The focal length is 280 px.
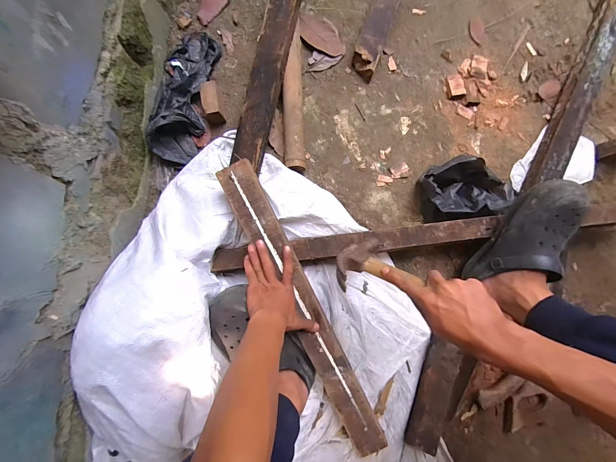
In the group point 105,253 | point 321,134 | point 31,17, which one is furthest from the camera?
point 321,134

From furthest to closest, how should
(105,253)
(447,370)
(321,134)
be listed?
(321,134) > (447,370) > (105,253)

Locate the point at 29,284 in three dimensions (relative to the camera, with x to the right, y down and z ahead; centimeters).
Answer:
(-39.1, 7.4, 39.8)

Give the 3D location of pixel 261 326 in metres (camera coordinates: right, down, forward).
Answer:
(-0.063, 0.131, 0.391)

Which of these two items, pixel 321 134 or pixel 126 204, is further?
pixel 321 134

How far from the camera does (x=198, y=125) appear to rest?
64.0cm

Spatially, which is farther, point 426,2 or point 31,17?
point 426,2

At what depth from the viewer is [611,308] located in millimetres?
685

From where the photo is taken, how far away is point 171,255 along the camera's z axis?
478mm

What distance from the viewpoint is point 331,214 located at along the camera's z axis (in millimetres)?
585

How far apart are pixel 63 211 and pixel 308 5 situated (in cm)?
69.5

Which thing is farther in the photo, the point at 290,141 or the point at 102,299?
the point at 290,141

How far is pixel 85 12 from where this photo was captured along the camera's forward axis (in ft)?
1.545

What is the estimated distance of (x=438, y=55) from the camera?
70.8cm

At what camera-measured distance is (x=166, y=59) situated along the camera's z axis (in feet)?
2.137

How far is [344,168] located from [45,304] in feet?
1.948

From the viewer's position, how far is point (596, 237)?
0.693 metres

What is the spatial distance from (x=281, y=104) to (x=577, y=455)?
3.493ft

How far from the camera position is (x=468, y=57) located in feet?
2.319

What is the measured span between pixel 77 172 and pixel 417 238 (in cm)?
61.8

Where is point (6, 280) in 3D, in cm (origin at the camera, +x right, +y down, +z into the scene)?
(-39.1, 6.4, 36.8)

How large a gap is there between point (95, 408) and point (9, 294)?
211 mm

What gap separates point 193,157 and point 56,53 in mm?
259
